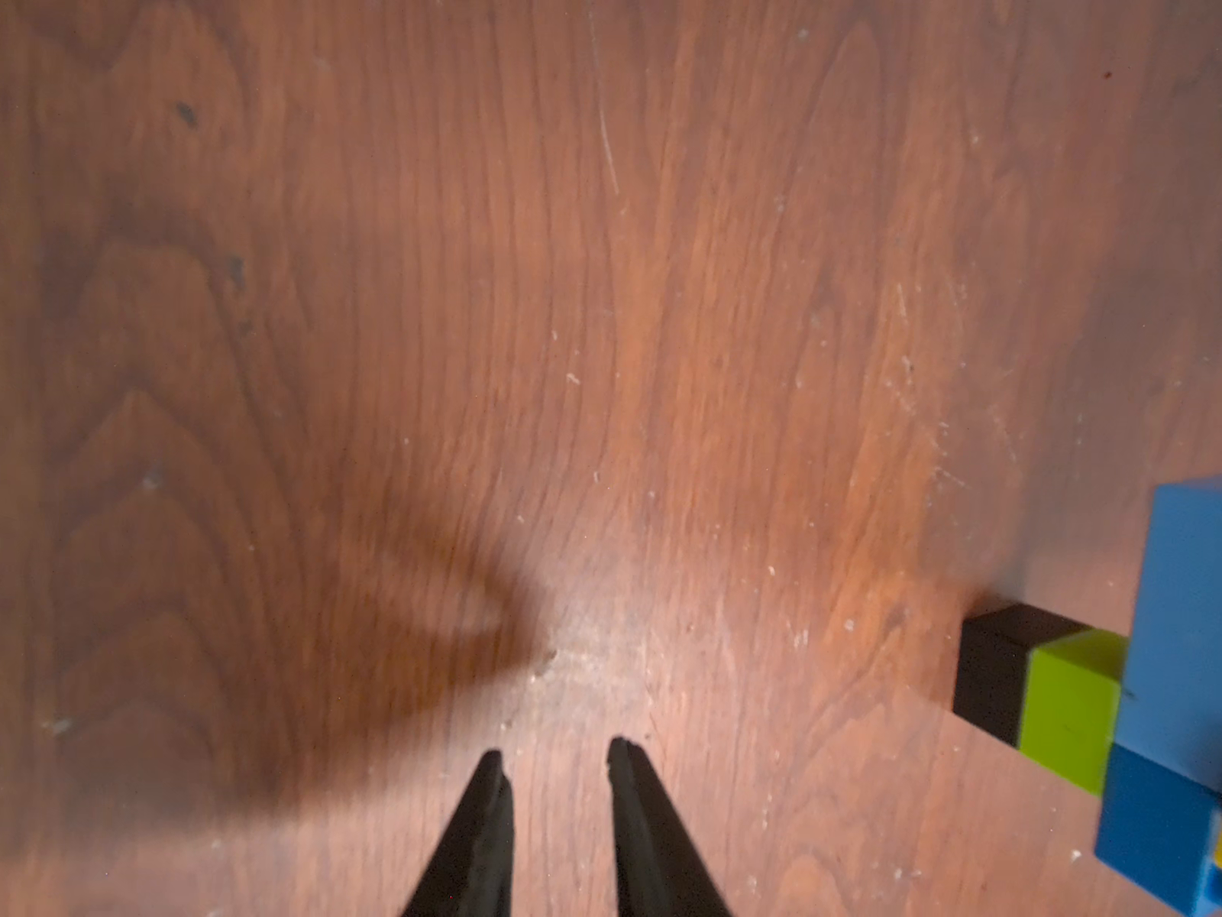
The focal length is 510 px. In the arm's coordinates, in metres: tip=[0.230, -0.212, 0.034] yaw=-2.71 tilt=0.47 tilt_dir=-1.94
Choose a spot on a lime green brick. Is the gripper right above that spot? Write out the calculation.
Lime green brick: pixel (1074, 673)
Going straight down, the gripper lands at: (537, 688)
Gap right in the image ≈ 0.139 m
Gap up in the image ≈ -0.008 m (measured parallel to the ground, though from here the point appears above the landing spot)
Image right, in the arm's axes = (cos(yaw), sin(yaw)) = (cos(-2.71), sin(-2.71)) = (-0.908, -0.418)
Image up, in the arm's axes = (-sin(yaw), cos(yaw)) = (0.418, -0.908)
Move = gap right × image right + gap up × image up = 0.139 × (-0.908, -0.418) + (-0.008) × (0.418, -0.908) = (-0.130, -0.051) m
Target = tip + move = (0.230, -0.212) + (-0.130, -0.051) = (0.100, -0.263) m
Length of the move = √((-0.130)² + (-0.051)²) = 0.140 m
Lined up (within 0.02 m)? 0.140 ≥ 0.02, so no
